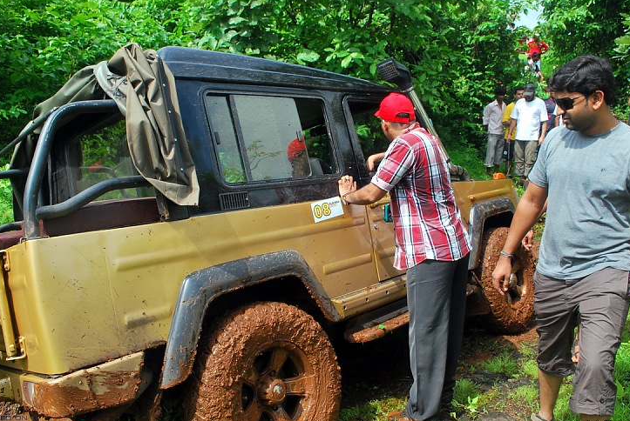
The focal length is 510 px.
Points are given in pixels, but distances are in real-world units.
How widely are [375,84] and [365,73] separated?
5.89ft

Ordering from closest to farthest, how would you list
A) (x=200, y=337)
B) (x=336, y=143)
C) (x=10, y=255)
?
(x=10, y=255), (x=200, y=337), (x=336, y=143)

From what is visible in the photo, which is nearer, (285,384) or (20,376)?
(20,376)

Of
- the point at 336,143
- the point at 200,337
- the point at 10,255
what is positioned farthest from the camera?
the point at 336,143

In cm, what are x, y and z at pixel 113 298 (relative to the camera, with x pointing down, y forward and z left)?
(37, 217, 85)

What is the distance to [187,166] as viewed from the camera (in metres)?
2.48

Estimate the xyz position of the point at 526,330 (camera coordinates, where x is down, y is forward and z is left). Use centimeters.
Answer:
(106, 448, -187)

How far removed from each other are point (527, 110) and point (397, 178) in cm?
695

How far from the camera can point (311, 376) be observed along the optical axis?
2783 mm

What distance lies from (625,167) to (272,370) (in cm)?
195

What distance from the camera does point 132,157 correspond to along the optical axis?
2.33m

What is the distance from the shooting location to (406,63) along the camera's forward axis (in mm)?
6264

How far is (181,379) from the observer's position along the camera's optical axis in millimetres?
2282

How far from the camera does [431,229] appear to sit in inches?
111

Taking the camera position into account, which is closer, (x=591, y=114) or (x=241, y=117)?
(x=591, y=114)

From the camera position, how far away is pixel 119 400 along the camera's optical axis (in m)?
2.15

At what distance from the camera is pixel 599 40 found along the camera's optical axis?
1331 centimetres

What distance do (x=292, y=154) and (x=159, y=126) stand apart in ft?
3.02

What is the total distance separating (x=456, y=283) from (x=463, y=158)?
309 inches

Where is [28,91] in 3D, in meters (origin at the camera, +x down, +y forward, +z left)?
(-1.63, 7.05, 3.92)

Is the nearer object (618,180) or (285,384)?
(618,180)

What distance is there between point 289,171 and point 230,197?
0.47 m

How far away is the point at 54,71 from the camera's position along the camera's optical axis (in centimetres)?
713
